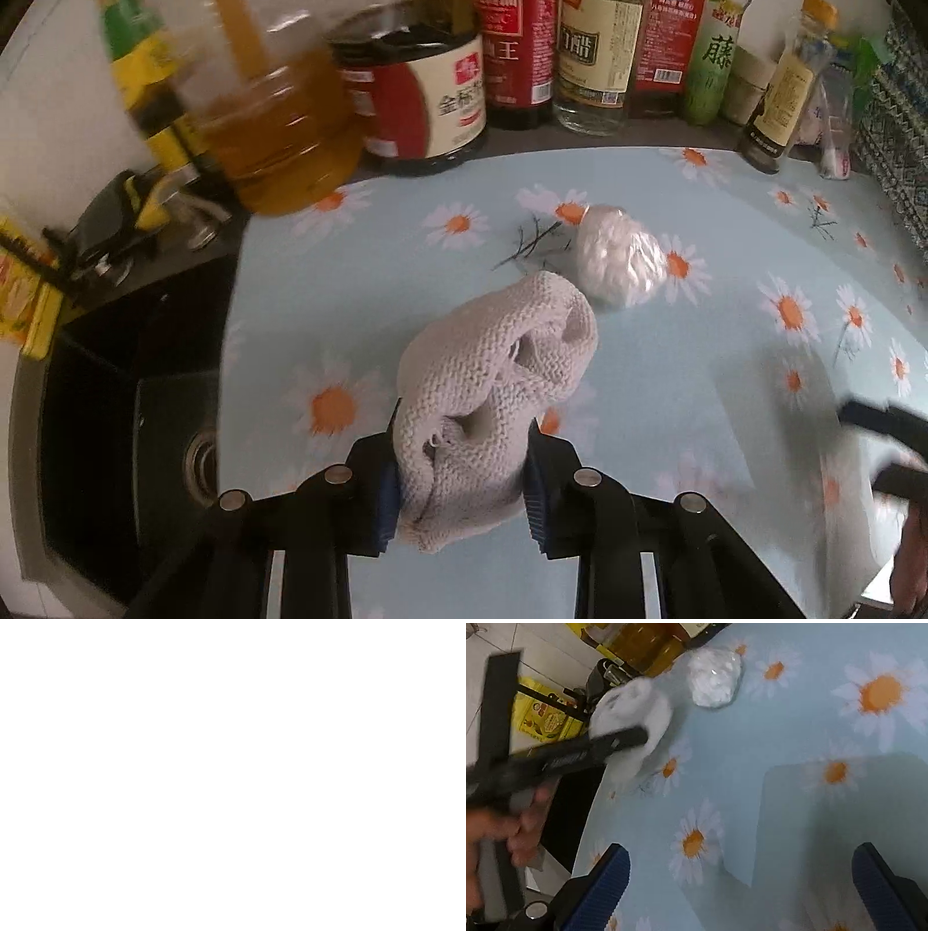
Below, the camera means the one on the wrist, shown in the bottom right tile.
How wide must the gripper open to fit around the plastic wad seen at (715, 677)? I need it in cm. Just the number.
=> 4.6
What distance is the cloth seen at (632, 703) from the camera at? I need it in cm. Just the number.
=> 26.0
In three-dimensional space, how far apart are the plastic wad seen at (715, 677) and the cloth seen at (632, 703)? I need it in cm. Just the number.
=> 8.0
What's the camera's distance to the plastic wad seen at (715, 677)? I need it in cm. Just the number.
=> 24.0
